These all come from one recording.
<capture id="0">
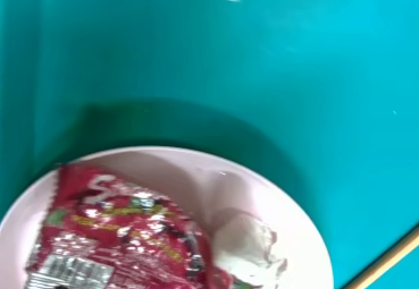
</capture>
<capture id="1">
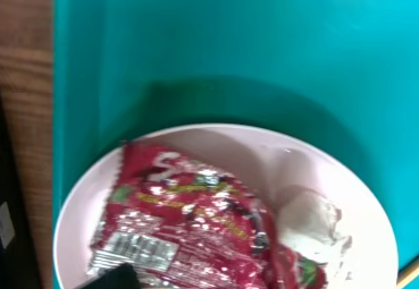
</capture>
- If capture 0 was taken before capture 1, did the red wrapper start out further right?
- no
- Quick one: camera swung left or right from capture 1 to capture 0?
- right
